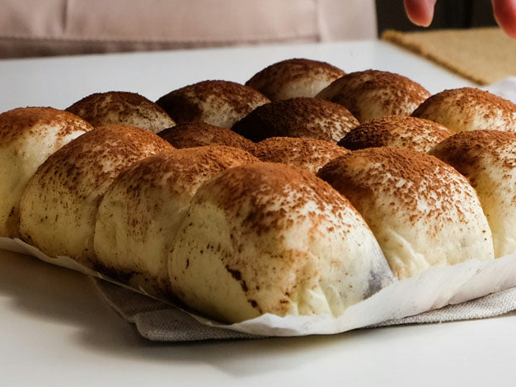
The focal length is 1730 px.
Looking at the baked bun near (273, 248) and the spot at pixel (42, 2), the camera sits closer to the baked bun near (273, 248).
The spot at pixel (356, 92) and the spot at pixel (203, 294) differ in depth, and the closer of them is the spot at pixel (203, 294).
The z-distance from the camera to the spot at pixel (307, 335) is 559 millimetres.
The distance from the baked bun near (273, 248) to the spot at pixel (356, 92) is 168 millimetres.
